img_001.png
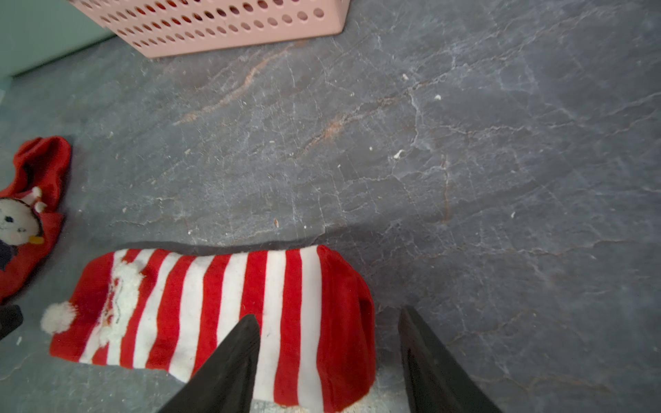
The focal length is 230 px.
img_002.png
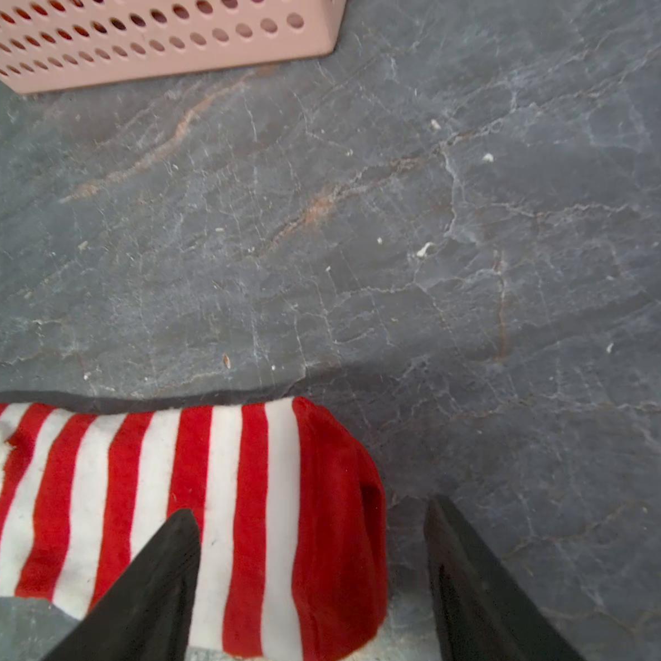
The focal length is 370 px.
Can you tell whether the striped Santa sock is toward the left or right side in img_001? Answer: Left.
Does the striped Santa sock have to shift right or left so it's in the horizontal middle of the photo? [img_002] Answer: Right.
